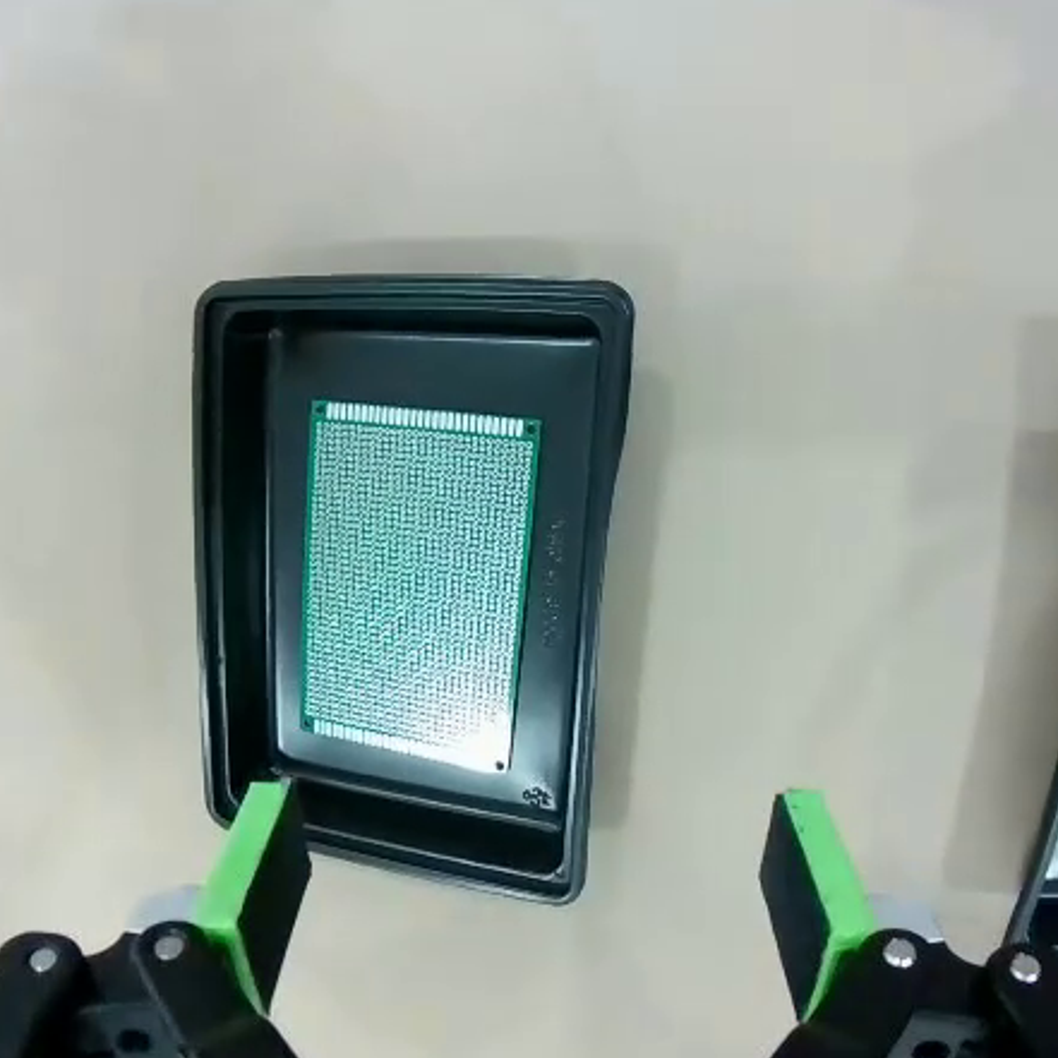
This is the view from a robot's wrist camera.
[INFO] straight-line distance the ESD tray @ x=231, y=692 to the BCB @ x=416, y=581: 7.7 centimetres.
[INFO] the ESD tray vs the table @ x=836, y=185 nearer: The table.
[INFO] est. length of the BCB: 11.9 centimetres.
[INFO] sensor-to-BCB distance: 28.4 centimetres.
